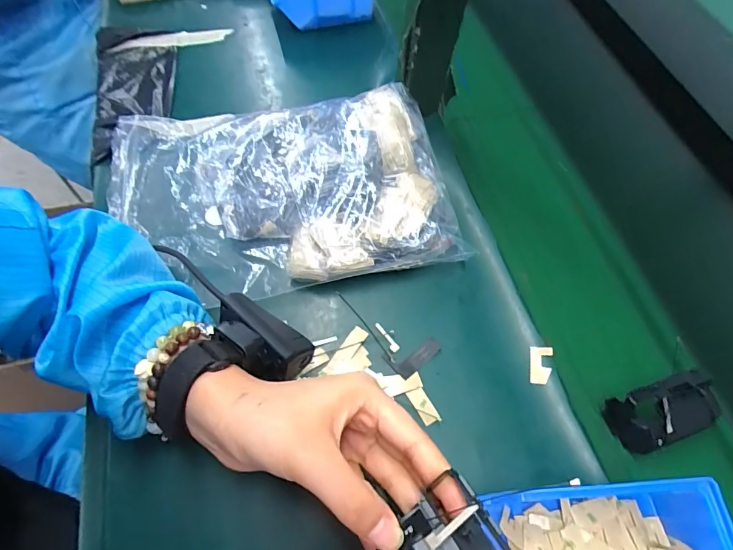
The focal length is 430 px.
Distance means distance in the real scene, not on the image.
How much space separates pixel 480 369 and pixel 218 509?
0.22 m

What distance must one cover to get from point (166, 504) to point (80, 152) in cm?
72.7

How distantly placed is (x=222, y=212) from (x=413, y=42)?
228mm

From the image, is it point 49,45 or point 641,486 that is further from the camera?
point 49,45

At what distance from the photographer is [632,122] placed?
2.686 ft

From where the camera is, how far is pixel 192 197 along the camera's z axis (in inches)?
16.20

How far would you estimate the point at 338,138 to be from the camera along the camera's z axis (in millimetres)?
409

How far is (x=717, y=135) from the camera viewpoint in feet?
2.56

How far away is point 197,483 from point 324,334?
143 millimetres

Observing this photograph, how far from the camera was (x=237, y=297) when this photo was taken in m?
0.30

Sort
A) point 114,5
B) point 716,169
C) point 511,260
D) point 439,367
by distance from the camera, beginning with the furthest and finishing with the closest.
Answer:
point 716,169 > point 114,5 > point 511,260 > point 439,367

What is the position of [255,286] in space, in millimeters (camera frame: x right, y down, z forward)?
(-96, 10, 376)

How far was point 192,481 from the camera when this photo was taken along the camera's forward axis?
31.8 cm

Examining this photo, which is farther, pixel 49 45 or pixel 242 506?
pixel 49 45

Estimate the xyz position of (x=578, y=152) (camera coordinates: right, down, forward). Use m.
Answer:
(0.444, -0.258, 0.903)

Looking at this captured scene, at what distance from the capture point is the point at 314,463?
0.678 feet

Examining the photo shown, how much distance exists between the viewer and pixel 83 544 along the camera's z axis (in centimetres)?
29.2

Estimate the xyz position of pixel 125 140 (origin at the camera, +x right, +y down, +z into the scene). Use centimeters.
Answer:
(-25.1, -14.0, 45.1)

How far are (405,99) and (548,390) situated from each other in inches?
11.89

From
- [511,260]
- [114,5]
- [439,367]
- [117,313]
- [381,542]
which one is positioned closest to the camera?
[381,542]

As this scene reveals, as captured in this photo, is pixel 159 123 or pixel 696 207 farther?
pixel 696 207

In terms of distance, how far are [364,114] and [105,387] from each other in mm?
308

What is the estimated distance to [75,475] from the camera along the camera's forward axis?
0.42 meters
